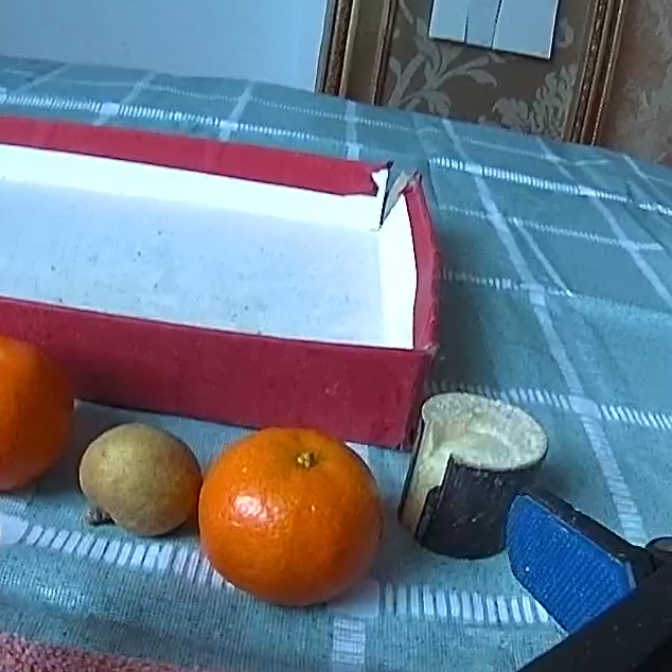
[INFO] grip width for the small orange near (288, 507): 4.0 cm
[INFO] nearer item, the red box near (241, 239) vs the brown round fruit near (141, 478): the brown round fruit
